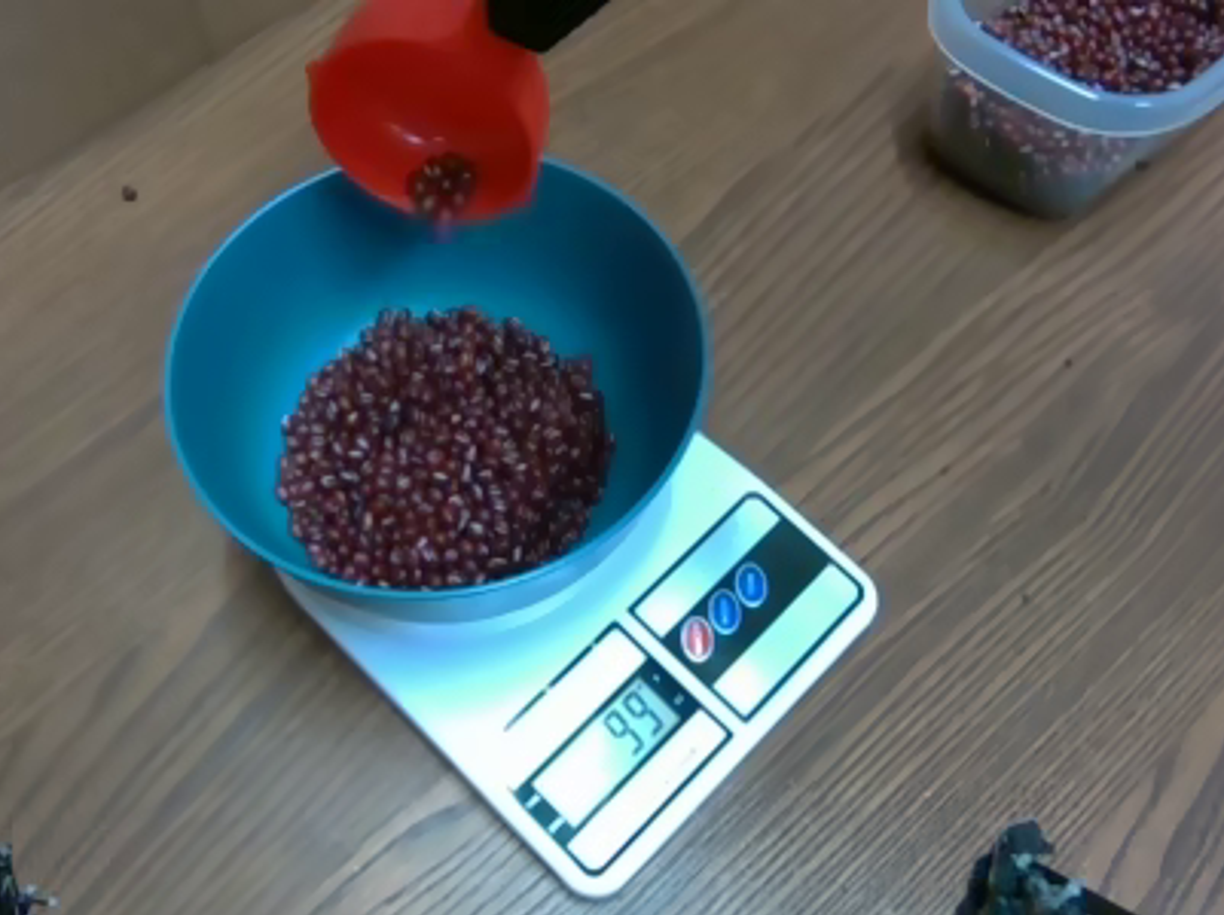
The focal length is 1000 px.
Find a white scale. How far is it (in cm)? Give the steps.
Pixel: (593, 699)
Endpoints: (438, 746), (727, 457)
Apparent size = √((727 − 438)² + (746 − 457)²) = 409 px
True size ≈ 14.9 cm
Depth = focal length × true size / apparent size = 1000 × 14.9 / 409 = 36.4 cm
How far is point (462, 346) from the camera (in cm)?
36.3
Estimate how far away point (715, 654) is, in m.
0.343
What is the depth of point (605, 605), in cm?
34.8
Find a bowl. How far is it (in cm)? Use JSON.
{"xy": [566, 263], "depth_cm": 35.6}
